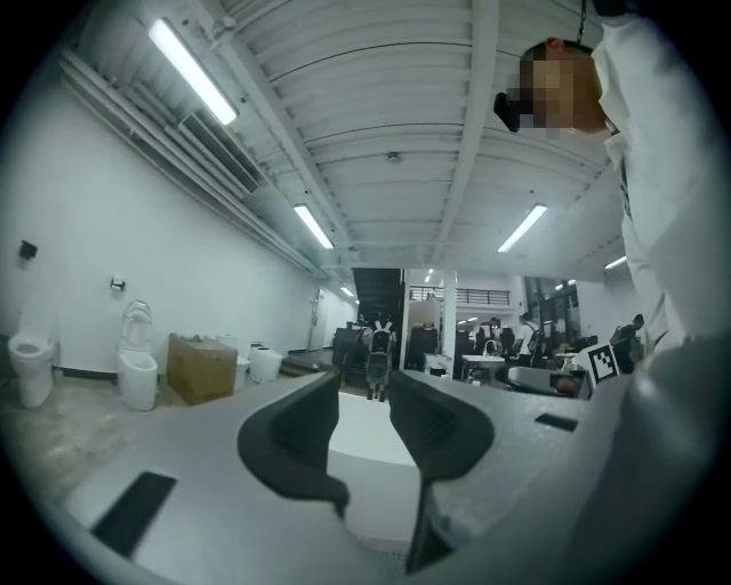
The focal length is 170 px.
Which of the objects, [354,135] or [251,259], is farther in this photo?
[251,259]

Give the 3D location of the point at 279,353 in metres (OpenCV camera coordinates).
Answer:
(-1.945, 1.557, 3.660)

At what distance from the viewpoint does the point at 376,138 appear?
55.03 inches

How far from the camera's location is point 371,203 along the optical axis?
7.788 ft

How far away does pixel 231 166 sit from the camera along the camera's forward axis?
1472 mm

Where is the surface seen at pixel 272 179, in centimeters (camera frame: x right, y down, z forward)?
(-121.0, -144.1, 194.8)

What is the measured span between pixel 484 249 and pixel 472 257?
1.234 feet

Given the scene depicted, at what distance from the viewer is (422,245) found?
331.9 centimetres

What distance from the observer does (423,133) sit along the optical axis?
1264mm

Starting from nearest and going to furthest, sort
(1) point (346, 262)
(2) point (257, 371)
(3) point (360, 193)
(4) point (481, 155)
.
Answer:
1. (4) point (481, 155)
2. (3) point (360, 193)
3. (2) point (257, 371)
4. (1) point (346, 262)

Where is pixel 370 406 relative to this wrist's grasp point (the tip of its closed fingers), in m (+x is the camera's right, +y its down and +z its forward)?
(0.050, 0.812, 0.997)

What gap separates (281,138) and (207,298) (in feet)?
7.755

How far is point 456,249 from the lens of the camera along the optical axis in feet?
10.800

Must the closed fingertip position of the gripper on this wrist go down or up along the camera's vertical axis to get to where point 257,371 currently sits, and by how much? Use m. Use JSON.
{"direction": "down", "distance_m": 1.486}

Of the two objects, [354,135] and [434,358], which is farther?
[434,358]

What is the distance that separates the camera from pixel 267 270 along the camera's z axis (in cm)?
325.6

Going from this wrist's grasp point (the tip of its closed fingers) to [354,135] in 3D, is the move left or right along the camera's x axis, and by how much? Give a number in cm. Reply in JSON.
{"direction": "left", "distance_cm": 8.7}

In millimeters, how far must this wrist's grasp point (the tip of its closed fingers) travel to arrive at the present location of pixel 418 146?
2045

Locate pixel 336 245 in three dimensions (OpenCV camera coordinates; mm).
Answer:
(-548, -877, 3518)

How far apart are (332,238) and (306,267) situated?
1.399m

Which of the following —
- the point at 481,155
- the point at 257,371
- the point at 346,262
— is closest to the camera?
the point at 481,155

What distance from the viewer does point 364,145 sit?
4.884 feet

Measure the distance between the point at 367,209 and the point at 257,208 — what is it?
189.0 cm

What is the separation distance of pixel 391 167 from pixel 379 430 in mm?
2374

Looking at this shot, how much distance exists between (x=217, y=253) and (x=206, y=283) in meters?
0.505

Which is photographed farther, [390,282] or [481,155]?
[390,282]

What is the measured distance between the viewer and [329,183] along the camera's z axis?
204.8 centimetres
